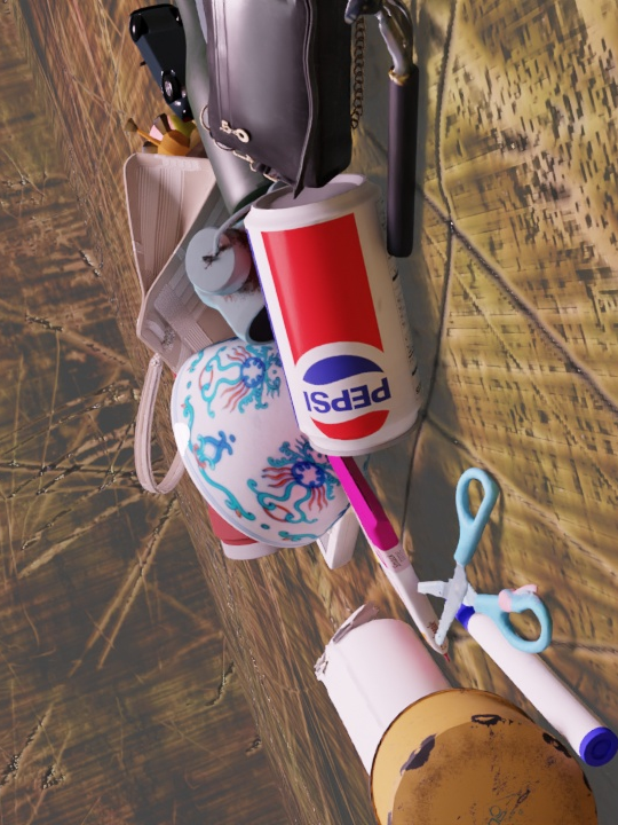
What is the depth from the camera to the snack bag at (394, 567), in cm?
64.2
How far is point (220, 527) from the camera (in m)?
0.995
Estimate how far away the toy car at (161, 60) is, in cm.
77.0
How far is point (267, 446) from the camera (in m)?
0.622
